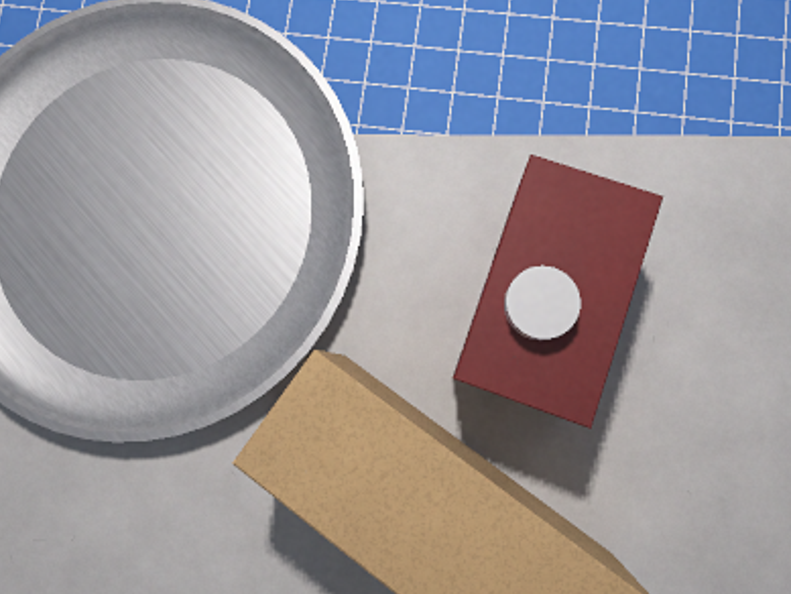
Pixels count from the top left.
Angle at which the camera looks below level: 83 deg
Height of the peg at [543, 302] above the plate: 1.0 cm
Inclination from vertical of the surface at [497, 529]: 90 deg
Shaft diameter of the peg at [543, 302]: 2.3 cm
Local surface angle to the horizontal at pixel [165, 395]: 18 deg
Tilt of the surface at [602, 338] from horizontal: 0 deg
